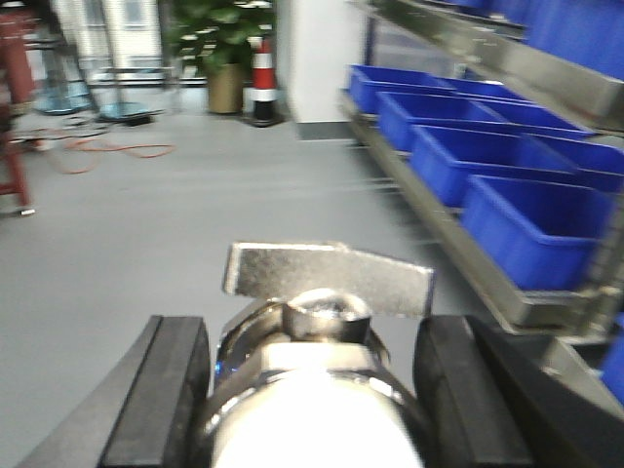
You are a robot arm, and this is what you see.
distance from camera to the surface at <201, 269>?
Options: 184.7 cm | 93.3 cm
184.7 cm
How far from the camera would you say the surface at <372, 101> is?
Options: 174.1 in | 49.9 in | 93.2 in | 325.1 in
93.2 in
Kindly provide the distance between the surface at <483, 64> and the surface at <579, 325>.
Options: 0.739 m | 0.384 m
0.739 m
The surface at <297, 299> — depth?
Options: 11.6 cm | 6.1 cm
11.6 cm
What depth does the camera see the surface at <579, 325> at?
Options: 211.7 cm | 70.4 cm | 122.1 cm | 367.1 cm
122.1 cm
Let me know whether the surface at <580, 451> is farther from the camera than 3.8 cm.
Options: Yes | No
Yes
